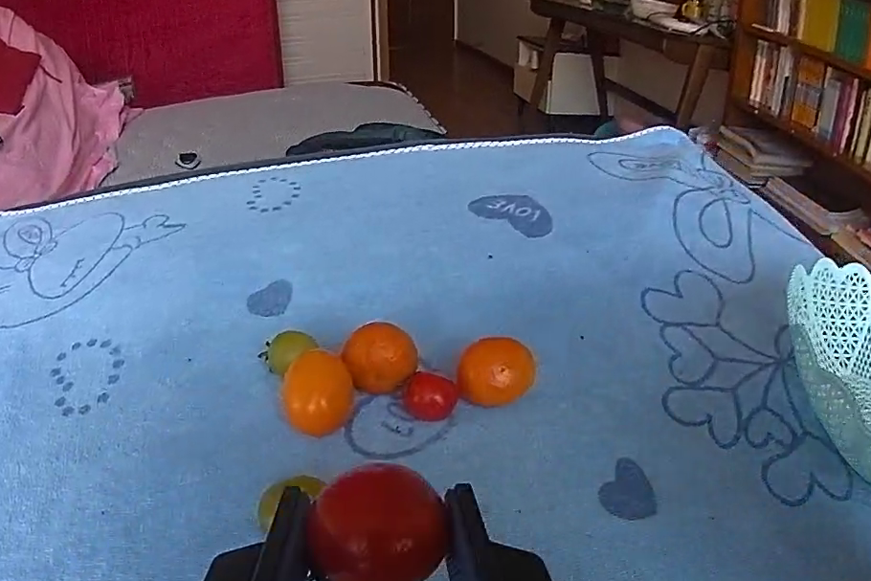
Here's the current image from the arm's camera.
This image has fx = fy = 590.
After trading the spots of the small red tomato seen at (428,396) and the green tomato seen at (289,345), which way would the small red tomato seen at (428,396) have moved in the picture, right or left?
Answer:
left
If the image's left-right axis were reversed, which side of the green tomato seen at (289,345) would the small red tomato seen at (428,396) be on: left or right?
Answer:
left
